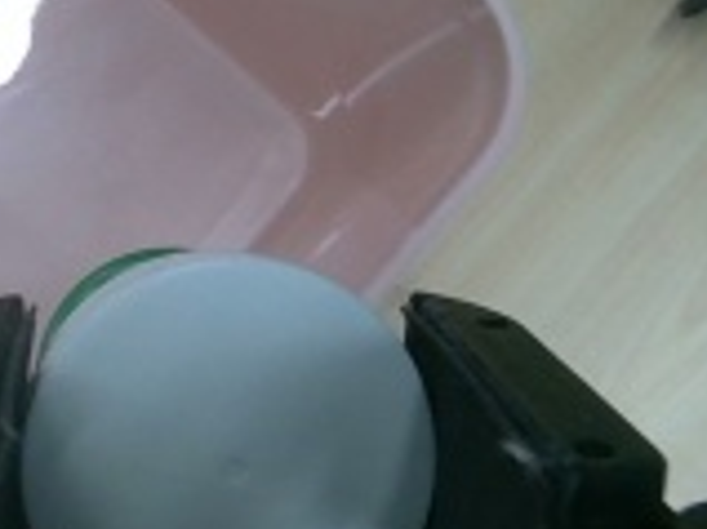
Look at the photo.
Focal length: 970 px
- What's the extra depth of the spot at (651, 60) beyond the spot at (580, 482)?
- 10.5 inches
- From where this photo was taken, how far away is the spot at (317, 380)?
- 3.7 inches
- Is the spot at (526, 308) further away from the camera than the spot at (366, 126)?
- yes
